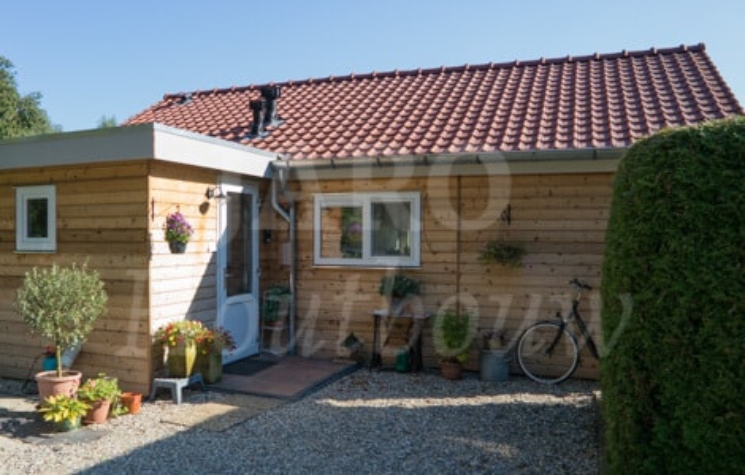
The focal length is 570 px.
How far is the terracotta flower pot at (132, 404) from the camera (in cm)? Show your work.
Edges: (131, 392), (131, 414)
True size ≈ 22.3 cm
Size in the image = 414 - 392 = 22 px
Depth = focal length × true size / size in the image = 570 × 22.3 / 22 = 577.8 cm
